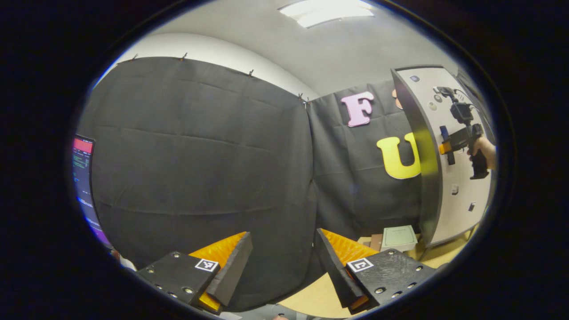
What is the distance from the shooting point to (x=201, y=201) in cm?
51.0

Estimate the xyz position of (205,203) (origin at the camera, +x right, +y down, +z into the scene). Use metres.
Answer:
(-0.334, 0.201, 0.518)

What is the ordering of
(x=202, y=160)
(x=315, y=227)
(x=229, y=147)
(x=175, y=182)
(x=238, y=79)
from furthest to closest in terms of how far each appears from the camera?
(x=315, y=227) → (x=238, y=79) → (x=229, y=147) → (x=202, y=160) → (x=175, y=182)

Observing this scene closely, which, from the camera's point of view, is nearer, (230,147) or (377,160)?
(230,147)

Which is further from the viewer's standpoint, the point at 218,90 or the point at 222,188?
the point at 218,90

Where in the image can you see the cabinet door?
[462,178]

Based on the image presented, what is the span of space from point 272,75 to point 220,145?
1.61 metres

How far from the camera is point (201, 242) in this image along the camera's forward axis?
44.4 centimetres

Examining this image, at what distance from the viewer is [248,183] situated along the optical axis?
71.1 cm

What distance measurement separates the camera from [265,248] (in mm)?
659

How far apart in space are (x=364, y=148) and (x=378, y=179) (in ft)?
0.93

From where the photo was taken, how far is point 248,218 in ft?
2.12

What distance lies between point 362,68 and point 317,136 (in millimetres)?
2006

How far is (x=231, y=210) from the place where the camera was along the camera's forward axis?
597mm

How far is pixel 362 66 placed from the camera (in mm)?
1625

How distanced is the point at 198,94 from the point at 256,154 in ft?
1.73

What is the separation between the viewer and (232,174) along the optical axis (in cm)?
65.6

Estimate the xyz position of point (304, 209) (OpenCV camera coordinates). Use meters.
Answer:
(0.150, 0.384, 0.960)
